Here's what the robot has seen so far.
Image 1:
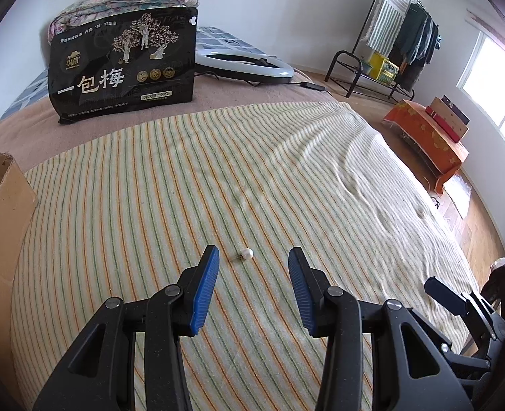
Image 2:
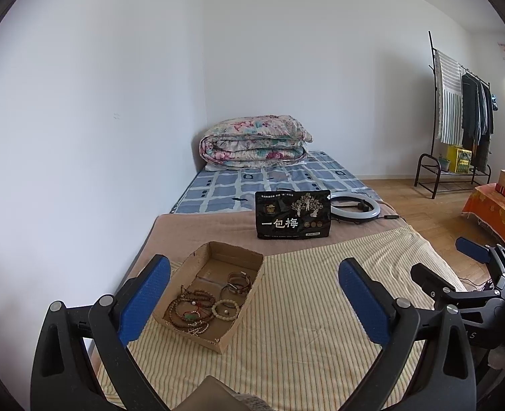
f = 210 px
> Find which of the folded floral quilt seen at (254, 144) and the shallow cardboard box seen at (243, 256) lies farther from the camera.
The folded floral quilt.
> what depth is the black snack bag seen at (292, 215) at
About 62.8 centimeters.
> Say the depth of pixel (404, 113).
About 158.3 centimeters.
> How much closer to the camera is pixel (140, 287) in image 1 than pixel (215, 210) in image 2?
74.1 centimeters.
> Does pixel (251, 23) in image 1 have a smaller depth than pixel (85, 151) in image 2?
No.
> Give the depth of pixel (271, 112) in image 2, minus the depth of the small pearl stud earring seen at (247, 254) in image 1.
149.2 centimeters.
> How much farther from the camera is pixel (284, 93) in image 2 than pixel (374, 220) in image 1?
135.7 centimeters.
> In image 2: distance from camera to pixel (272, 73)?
About 148.8 centimeters.
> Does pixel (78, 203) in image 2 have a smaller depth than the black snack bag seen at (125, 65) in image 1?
No.
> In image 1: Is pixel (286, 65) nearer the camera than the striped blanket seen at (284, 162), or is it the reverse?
The striped blanket seen at (284, 162).
